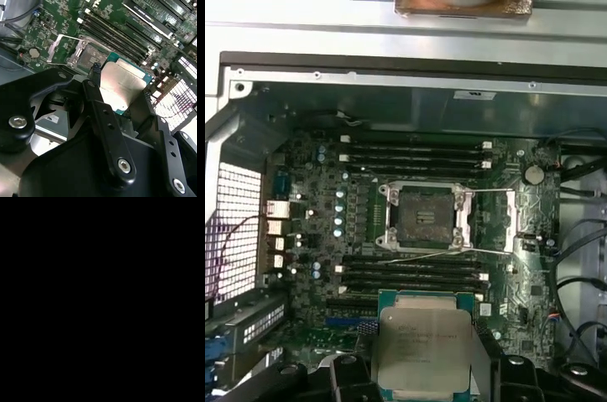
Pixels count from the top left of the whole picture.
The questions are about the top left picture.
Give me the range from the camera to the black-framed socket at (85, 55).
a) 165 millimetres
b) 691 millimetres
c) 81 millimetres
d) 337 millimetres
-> d
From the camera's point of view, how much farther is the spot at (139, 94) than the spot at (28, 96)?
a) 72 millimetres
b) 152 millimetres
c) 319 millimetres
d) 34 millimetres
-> a
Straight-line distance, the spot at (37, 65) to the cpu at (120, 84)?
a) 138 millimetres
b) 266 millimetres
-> b
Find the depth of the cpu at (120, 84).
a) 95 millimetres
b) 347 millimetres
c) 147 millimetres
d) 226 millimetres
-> c
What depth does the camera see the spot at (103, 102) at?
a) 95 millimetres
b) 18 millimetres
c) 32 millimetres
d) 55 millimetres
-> a
